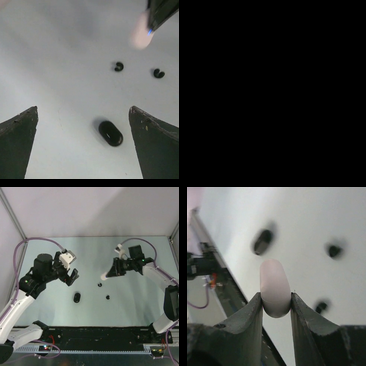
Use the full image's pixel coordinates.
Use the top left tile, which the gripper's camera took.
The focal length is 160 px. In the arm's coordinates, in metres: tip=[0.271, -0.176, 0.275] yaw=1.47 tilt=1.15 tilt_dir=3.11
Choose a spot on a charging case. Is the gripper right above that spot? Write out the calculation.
Charging case: at (110, 133)
Where the gripper would land: (101, 124)
Offset right in the picture ≈ 0.022 m
Offset up in the picture ≈ -0.019 m
Picture right, in the arm's axes = (cos(yaw), sin(yaw)) = (cos(1.47), sin(1.47)) = (0.101, 0.995)
Picture up, in the arm's axes = (-sin(yaw), cos(yaw)) = (-0.995, 0.101)
Move = offset right × picture right + offset up × picture up = 0.022 × (0.101, 0.995) + (-0.019) × (-0.995, 0.101) = (0.021, 0.020) m
New position = tip + move = (0.271, -0.176) + (0.021, 0.020) = (0.292, -0.156) m
Length of the move = √(0.021² + 0.020²) = 0.029 m
Lined up (within 0.02 m)? 0.029 ≥ 0.02, so no
